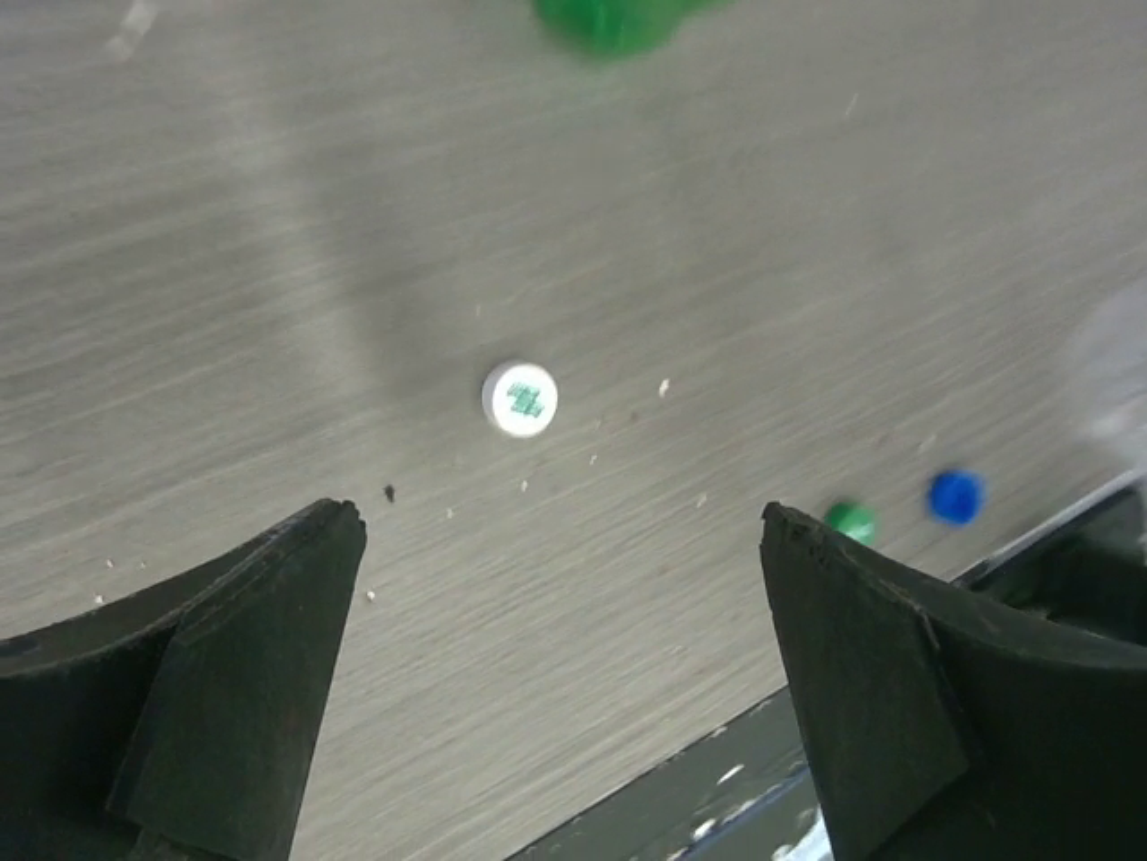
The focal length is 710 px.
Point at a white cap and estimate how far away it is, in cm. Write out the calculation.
Pixel: (520, 393)
Opposite edges: (482, 400), (556, 400)
Size in the image = 556 − 482 = 74 px
True size ≈ 3.1 cm
Distance from the camera = focal length × true size / size in the image = 710 × 3.1 / 74 = 29.7 cm
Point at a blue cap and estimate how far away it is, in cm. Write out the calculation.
Pixel: (957, 492)
Opposite edges: (947, 523), (964, 472)
Size in the image = √((964 − 947)² + (523 − 472)²) = 54 px
True size ≈ 3.2 cm
Distance from the camera = focal length × true size / size in the image = 710 × 3.2 / 54 = 42.1 cm
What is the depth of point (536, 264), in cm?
29.6
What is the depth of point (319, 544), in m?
0.123
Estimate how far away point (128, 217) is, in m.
0.234
